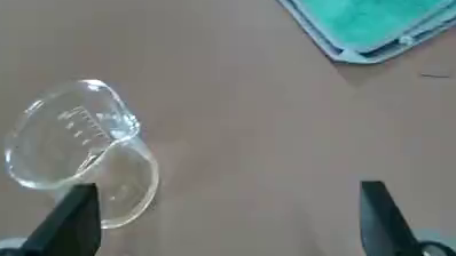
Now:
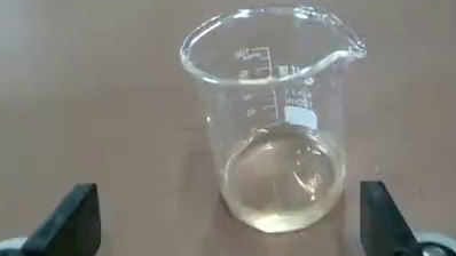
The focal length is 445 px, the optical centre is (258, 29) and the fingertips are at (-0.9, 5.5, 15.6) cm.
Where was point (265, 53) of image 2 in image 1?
[81, 109]
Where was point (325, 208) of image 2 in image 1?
[148, 201]
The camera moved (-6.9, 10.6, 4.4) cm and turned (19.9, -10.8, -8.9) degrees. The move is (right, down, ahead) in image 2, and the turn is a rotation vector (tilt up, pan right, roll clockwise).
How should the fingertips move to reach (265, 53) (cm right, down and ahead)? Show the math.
Match in image 1: (81, 109)
Lens distortion: small
With the camera's turn undone = (81, 109) rotated by (-19.9, 10.8, 8.9) degrees = (135, 250)
Parallax in y = 250 - 53 = 197 px
Pixels from centre = 250 - 29 = 221 px
Depth = (focal length * move down - pixels from centre * move ahead) / parallax = (445 * 10.6 - 221 * 4.4) / 197 = (4717 - 972.4) / 197 = 3744.6 / 197 = 19.0 cm
Right of the camera = (x - centre x) * depth / focal length = (265 - 258) * 19.0 / 445 = 0.3 cm
Down from the camera = (y - centre y) * depth / focal length = (53 - 29) * 19.0 / 445 = 1.0 cm
From the fingertips = (right, down, depth) - fingertips = (0.3, 1.0, 19.0) - (-0.9, 5.5, 15.6) = (1.2, -4.5, 3.4) cm
Would closing now pinch that exact spot? no
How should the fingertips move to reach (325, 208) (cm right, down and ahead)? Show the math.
Match in image 1: (148, 201)
Lens distortion: small
With the camera's turn undone = (148, 201) rotated by (-19.9, 10.8, 8.9) degrees = (177, 385)
Parallax in y = 385 - 208 = 177 px
Pixels from centre = 385 - 29 = 356 px
Depth = (focal length * move down - pixels from centre * move ahead) / parallax = (445 * 10.6 - 356 * 4.4) / 177 = (4717 - 1566.4) / 177 = 3150.6 / 177 = 17.8 cm
Right of the camera = (x - centre x) * depth / focal length = (325 - 258) * 17.8 / 445 = 2.7 cm
Down from the camera = (y - centre y) * depth / focal length = (208 - 29) * 17.8 / 445 = 7.2 cm
From the fingertips = (right, down, depth) - fingertips = (2.7, 7.2, 17.8) - (-0.9, 5.5, 15.6) = (3.6, 1.7, 2.2) cm
Would closing now pinch that exact spot? no
